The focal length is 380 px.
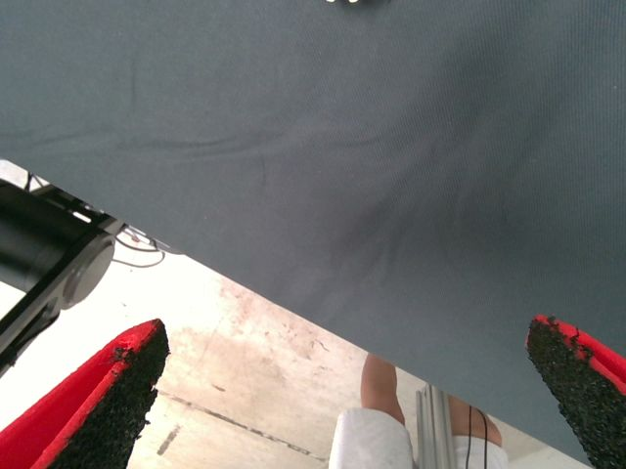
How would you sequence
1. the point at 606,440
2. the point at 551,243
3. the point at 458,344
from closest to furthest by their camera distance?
1. the point at 606,440
2. the point at 551,243
3. the point at 458,344

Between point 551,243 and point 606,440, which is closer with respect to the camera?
point 606,440

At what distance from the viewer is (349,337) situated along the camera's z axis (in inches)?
10.79

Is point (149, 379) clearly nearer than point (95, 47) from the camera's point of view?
Yes

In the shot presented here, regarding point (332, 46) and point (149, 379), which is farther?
point (332, 46)

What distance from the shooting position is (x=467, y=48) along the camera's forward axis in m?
0.15

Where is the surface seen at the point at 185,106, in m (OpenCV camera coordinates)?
(-0.066, -0.068, 0.190)

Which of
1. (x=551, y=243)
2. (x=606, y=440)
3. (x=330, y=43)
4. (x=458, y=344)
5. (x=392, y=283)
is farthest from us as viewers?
(x=458, y=344)

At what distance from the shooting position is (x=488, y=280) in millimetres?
223

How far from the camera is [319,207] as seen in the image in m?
0.21

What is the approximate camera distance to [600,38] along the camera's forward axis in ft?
0.47

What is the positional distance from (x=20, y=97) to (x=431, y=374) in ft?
1.03

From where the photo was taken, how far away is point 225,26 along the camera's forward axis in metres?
0.17

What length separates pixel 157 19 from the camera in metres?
0.17

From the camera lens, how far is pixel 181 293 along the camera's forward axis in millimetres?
1749

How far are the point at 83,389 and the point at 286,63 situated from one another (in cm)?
15.0

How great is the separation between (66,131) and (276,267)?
14.3 cm

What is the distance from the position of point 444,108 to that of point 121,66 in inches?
6.12

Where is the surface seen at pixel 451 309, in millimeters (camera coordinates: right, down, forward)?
(87, 44, 241)

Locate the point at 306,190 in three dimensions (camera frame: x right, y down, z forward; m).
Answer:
(-0.005, -0.028, 0.207)

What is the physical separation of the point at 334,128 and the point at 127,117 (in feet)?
0.36

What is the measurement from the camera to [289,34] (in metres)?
0.16

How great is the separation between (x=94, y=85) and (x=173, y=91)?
43 millimetres
